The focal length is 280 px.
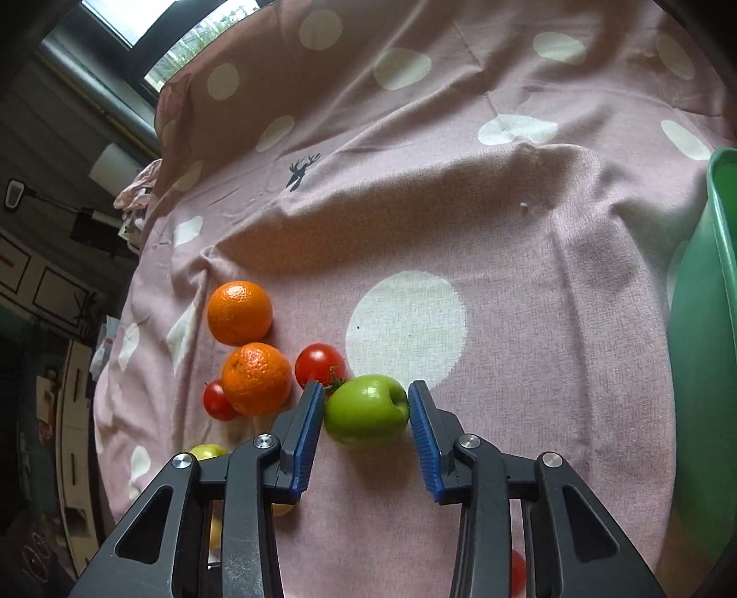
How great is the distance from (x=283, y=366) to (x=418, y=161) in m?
0.154

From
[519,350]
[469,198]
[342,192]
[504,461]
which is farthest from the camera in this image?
[342,192]

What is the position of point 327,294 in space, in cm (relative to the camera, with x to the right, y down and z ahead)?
(-2.6, -1.4, 18.2)

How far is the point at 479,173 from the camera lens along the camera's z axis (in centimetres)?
13.4

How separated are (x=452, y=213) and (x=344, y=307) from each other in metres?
0.085

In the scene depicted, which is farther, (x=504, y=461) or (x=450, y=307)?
(x=450, y=307)

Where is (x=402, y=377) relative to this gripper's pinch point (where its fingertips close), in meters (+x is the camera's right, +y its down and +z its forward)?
(0.017, -0.005, 0.012)

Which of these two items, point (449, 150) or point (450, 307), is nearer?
point (450, 307)

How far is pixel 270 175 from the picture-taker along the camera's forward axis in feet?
0.917

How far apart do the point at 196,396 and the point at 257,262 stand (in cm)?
11.4

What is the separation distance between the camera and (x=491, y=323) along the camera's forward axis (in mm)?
130

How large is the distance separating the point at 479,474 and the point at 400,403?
54 millimetres

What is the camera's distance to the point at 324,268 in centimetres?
18.9

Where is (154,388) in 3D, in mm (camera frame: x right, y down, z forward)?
(-212, 72, 218)

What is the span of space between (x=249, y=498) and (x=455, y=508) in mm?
97

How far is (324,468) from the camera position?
0.138m

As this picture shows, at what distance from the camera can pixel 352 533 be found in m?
0.117

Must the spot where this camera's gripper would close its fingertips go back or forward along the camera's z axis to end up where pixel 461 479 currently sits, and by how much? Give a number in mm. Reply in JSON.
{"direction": "back", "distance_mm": 64}

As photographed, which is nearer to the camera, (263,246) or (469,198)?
(469,198)

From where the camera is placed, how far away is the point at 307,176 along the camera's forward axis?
0.195 meters

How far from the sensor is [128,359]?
0.277m

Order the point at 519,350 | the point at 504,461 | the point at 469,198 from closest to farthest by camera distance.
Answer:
the point at 504,461 < the point at 519,350 < the point at 469,198

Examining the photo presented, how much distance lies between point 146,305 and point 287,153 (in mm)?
261

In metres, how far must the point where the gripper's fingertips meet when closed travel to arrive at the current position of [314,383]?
0.029

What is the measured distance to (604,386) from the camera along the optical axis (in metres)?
0.080

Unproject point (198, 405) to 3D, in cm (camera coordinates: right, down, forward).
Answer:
(-12.6, 6.7, 17.7)

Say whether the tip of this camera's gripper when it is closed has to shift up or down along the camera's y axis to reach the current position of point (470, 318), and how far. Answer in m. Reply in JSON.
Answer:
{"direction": "up", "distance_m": 0.035}
